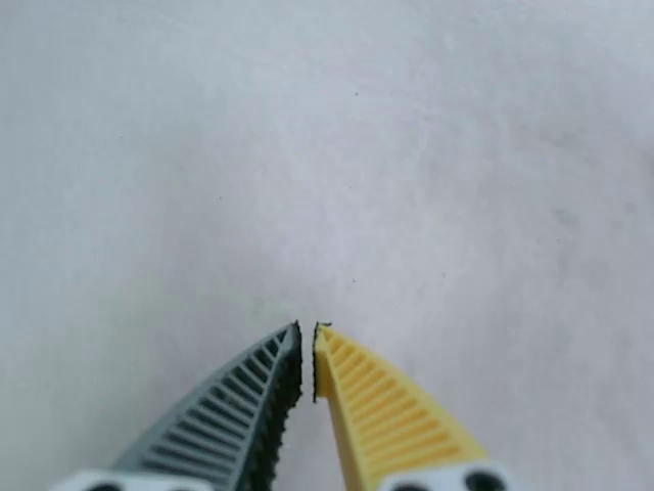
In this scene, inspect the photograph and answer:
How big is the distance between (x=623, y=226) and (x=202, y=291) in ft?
0.520

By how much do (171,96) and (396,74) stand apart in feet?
0.334

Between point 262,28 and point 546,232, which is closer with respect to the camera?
point 546,232

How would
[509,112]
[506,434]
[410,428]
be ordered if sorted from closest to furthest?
[410,428], [506,434], [509,112]

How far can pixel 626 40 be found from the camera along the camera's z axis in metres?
0.203

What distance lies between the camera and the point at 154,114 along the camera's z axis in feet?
0.678

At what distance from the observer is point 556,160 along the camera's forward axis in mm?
182

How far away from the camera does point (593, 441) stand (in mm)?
147

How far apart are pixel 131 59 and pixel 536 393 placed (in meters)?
0.221

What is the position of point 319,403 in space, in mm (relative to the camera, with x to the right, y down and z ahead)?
(-3, 53, 156)

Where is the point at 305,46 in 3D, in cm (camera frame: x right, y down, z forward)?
(-1.0, -9.3, 21.6)

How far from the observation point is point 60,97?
216mm

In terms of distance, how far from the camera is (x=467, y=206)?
179mm

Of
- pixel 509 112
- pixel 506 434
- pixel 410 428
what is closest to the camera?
pixel 410 428

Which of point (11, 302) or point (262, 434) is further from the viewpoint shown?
point (11, 302)

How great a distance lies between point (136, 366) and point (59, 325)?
37 mm

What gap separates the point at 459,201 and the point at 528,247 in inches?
1.20

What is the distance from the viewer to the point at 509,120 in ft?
0.627

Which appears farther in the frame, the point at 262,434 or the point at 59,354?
the point at 59,354

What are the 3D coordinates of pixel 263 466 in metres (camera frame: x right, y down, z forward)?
(-0.012, 0.042, 0.088)

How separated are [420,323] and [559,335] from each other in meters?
0.047

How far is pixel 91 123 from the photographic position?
0.209m

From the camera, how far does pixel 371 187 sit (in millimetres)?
186
